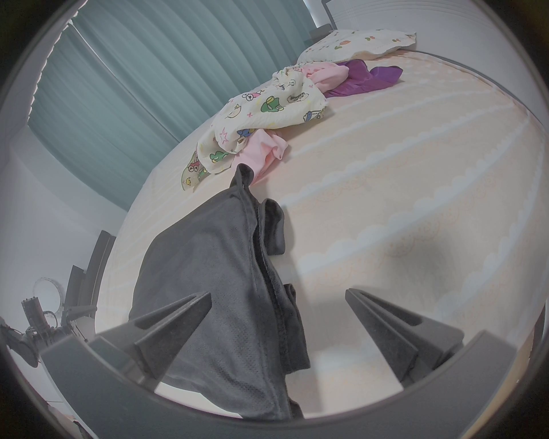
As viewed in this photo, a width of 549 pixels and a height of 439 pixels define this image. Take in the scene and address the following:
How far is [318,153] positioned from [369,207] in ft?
0.35

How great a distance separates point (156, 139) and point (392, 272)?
195.3 centimetres

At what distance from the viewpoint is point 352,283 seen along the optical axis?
0.10 metres

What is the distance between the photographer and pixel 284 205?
16.9cm

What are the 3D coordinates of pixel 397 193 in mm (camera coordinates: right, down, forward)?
(116, -24, 112)

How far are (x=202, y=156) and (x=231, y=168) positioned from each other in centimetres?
6.1

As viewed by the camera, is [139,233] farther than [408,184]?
Yes

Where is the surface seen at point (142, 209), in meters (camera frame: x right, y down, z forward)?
(-0.618, -0.050, 0.552)

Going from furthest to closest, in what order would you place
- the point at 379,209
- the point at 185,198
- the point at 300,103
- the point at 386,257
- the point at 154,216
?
1. the point at 154,216
2. the point at 185,198
3. the point at 300,103
4. the point at 379,209
5. the point at 386,257

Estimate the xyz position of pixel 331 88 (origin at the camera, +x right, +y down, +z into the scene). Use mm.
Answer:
(127, -291, 246)

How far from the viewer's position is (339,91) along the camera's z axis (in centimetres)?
24.5

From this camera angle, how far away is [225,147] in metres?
0.23

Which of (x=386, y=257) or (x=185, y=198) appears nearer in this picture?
(x=386, y=257)

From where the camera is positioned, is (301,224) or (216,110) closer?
(301,224)

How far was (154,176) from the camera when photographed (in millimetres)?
846

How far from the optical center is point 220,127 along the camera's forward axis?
0.688 feet

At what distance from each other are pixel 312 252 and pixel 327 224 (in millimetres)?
30

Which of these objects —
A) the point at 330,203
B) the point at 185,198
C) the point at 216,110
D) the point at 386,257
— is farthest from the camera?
the point at 216,110

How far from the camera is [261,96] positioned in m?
0.20

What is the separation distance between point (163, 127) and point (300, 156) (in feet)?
5.61

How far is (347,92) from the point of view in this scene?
235 mm

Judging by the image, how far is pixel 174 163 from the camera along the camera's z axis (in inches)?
24.76

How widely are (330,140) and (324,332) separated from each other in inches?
8.85
